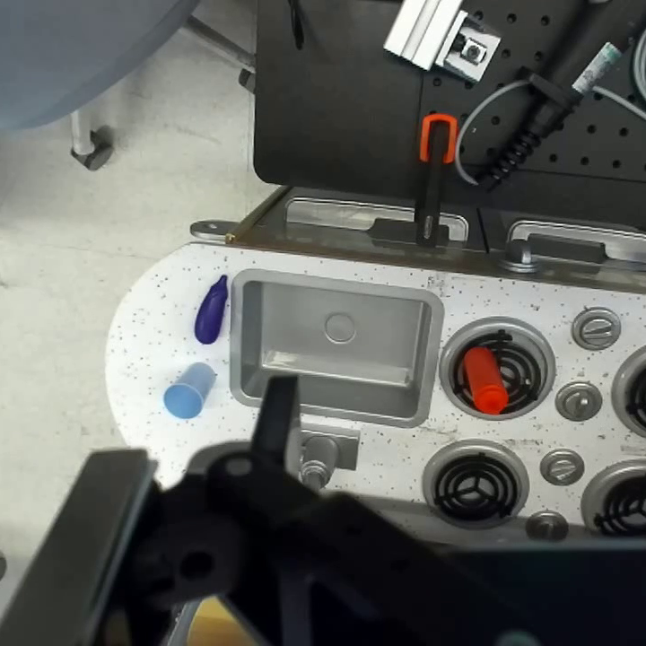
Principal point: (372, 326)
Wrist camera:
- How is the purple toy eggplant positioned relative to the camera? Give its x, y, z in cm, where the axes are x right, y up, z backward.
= (-18.5, 1.2, -77.6)
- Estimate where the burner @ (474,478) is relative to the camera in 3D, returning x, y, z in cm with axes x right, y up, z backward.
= (13.2, -19.3, -81.6)
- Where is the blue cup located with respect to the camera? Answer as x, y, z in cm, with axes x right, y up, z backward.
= (-21.0, -8.2, -76.6)
